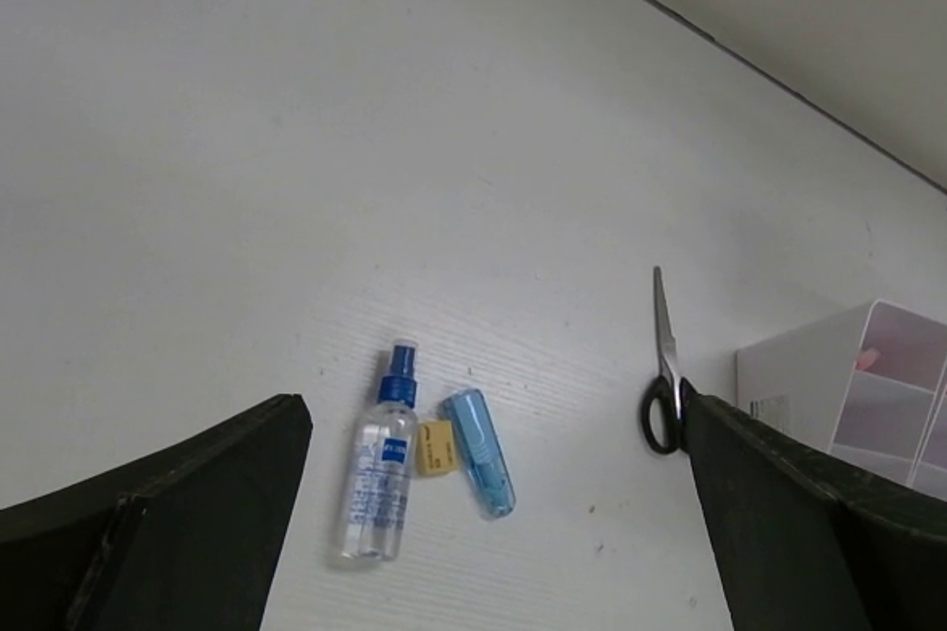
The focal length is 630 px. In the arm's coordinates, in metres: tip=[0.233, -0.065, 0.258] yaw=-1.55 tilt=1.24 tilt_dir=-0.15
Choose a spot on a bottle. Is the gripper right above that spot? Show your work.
Bottle: at (384, 430)
Going straight down, the gripper lands at: (321, 487)
Gap right in the picture ≈ 0.030 m
Gap up in the picture ≈ 0.032 m
Picture right, in the arm's axes = (cos(yaw), sin(yaw)) = (cos(-1.55), sin(-1.55)) = (0.021, -1.000)
Picture up, in the arm's axes = (-sin(yaw), cos(yaw)) = (1.000, 0.021)
Move = gap right * picture right + gap up * picture up = 0.030 * (0.021, -1.000) + 0.032 * (1.000, 0.021) = (0.033, -0.029) m
Target = tip + move = (0.233, -0.065) + (0.033, -0.029) = (0.266, -0.094) m
Length of the move = sqrt(0.033^2 + (-0.029)^2) = 0.044 m
Lined up (within 0.02 m)? 0.044 >= 0.02, so no
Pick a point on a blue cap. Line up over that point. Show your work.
Blue cap: at (399, 381)
Going straight down, the gripper lands at: (321, 487)
Gap right in the picture ≈ 0.037 m
Gap up in the picture ≈ 0.062 m
Picture right, in the arm's axes = (cos(yaw), sin(yaw)) = (cos(-1.55), sin(-1.55)) = (0.021, -1.000)
Picture up, in the arm's axes = (-sin(yaw), cos(yaw)) = (1.000, 0.021)
Move = gap right * picture right + gap up * picture up = 0.037 * (0.021, -1.000) + 0.062 * (1.000, 0.021) = (0.063, -0.036) m
Target = tip + move = (0.233, -0.065) + (0.063, -0.036) = (0.296, -0.101) m
Length of the move = sqrt(0.063^2 + (-0.036)^2) = 0.073 m
Lined up to begin with (within 0.02 m)? 0.073 >= 0.02, so no
